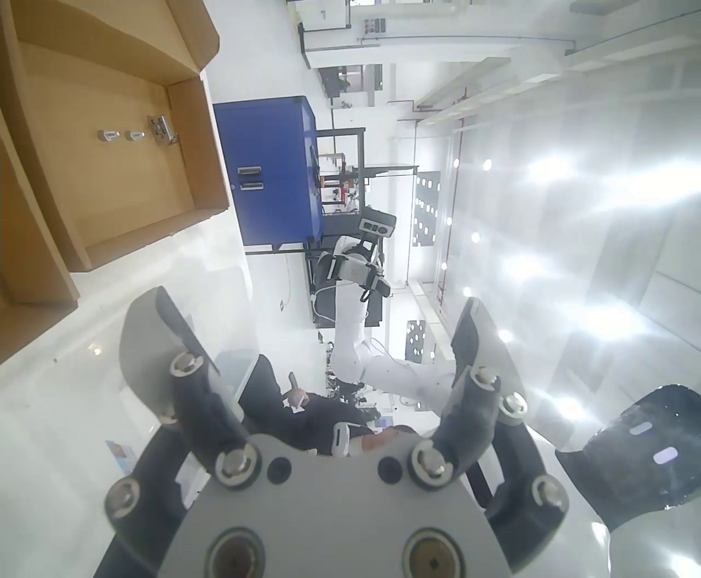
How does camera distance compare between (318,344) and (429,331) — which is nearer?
(318,344)

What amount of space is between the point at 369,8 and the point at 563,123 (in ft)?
14.20

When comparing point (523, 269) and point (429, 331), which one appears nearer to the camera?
point (523, 269)

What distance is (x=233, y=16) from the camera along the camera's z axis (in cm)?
227.0

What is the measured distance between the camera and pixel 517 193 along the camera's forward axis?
590.1 centimetres

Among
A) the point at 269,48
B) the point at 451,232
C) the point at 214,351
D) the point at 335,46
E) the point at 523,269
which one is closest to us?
the point at 214,351

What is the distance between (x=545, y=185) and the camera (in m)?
5.21

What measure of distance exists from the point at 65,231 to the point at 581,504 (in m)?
0.69

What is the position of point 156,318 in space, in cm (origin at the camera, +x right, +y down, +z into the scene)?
(-5.7, 0.9, 8.0)

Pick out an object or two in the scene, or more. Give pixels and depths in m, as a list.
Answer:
- metal bracket (161, 129): 0.376 m

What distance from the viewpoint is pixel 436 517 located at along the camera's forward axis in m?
0.05

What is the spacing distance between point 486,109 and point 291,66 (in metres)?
4.93

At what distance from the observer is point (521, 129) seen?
5.62 metres

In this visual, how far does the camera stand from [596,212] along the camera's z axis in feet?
14.02

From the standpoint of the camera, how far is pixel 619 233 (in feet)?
12.90

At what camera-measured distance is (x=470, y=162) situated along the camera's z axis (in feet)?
22.26

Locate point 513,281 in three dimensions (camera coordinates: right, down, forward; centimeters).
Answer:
(416.2, -15.9, 614.6)

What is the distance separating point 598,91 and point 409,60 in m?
3.59
